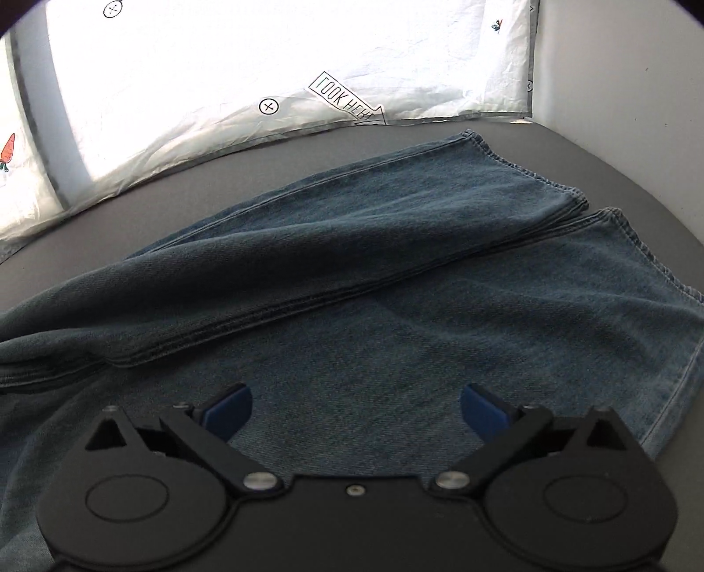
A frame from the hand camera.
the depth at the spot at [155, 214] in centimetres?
Approximately 33 centimeters.
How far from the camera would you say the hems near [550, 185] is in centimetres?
Approximately 32 centimeters.
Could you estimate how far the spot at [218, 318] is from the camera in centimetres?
Approximately 19 centimeters.
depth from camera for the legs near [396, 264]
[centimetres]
Approximately 22 centimeters.
